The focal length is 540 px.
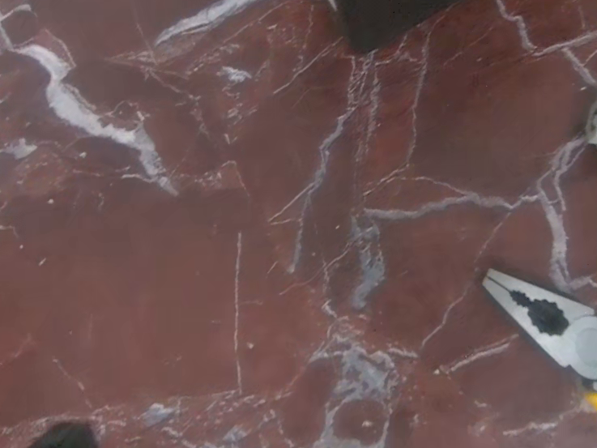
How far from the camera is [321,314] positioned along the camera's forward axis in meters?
0.235

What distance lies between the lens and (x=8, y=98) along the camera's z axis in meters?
0.280

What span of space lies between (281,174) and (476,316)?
0.101 m

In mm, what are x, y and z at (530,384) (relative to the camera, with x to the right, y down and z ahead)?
(91, 57, 216)

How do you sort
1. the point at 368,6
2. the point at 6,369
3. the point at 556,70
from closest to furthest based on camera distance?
the point at 368,6
the point at 556,70
the point at 6,369

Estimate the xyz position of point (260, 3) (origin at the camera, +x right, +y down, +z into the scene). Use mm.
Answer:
(-19, -104, 264)

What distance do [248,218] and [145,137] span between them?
0.208ft

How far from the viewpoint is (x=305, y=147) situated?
248 mm

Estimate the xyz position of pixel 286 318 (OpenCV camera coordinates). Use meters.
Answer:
(-0.004, 0.035, 0.237)

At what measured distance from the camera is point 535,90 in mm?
233

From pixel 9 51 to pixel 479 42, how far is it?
0.772 ft

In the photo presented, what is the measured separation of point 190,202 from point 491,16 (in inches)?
6.36

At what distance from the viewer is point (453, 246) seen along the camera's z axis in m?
0.229

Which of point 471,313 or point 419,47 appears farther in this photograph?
point 419,47

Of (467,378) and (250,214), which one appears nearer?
(467,378)

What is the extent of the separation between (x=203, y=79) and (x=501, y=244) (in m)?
0.154

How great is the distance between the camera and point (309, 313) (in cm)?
23.6

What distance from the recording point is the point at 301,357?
0.234 meters

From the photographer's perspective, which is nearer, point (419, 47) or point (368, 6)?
point (368, 6)

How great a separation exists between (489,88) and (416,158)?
0.046m

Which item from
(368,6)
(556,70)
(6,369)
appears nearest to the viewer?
(368,6)

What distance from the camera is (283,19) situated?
261 mm

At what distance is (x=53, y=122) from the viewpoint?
0.273 m
